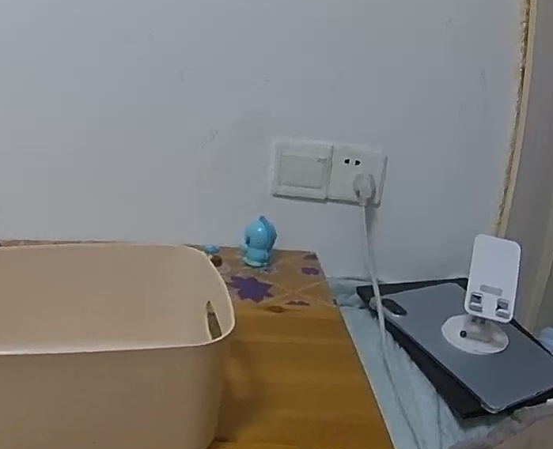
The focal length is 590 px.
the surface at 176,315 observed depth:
58 cm
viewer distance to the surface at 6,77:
79 cm
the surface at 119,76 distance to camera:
82 cm
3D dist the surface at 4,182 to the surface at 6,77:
16 cm
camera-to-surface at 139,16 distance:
79 cm
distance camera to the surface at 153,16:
80 cm
